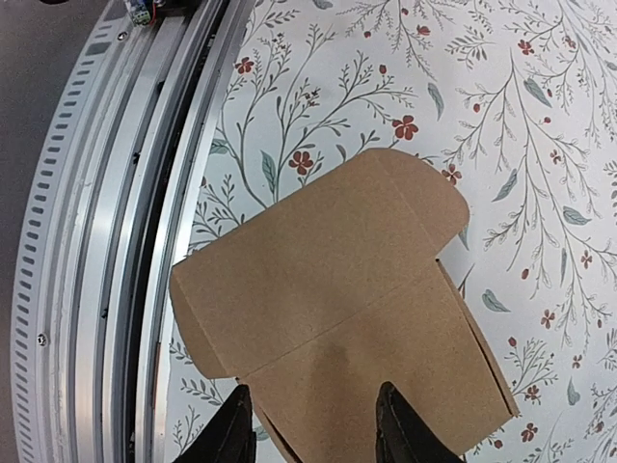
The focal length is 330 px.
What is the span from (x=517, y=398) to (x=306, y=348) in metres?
0.180

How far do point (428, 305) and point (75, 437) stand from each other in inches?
11.68

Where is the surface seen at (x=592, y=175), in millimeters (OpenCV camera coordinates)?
(244, -47, 209)

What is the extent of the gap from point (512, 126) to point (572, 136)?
0.068 metres

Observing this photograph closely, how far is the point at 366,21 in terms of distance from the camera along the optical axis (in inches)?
9.10

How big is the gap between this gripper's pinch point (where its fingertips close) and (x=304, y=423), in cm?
5.6

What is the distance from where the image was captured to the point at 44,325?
0.204 m

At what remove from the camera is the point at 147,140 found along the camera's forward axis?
0.222 meters

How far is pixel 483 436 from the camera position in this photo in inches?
5.16

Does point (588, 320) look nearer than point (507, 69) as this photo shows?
Yes

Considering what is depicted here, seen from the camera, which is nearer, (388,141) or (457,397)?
(457,397)

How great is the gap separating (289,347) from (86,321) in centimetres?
17.7

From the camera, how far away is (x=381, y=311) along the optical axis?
0.139m

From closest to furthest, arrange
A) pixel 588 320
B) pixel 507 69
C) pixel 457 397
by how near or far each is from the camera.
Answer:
pixel 457 397 < pixel 588 320 < pixel 507 69

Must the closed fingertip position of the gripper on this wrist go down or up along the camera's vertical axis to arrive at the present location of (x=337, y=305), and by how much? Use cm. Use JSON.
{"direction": "up", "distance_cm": 2.0}

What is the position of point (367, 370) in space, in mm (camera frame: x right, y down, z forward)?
(26, 63, 137)

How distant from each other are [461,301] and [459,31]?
0.758 feet

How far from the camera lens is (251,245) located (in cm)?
14.3

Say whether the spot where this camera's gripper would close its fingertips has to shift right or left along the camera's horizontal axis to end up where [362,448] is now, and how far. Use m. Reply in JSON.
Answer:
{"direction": "right", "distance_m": 0.024}

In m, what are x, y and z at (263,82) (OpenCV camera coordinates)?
(-0.034, -0.109, 0.225)

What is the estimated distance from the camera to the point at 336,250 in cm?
14.1

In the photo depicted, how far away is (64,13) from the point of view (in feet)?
0.813

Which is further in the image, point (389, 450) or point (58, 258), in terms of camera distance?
point (58, 258)

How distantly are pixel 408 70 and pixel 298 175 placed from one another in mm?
119

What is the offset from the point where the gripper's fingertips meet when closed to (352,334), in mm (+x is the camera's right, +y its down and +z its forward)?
(17, -7, 45)

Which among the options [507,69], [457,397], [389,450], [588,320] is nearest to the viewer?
[389,450]

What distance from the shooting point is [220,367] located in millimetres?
136
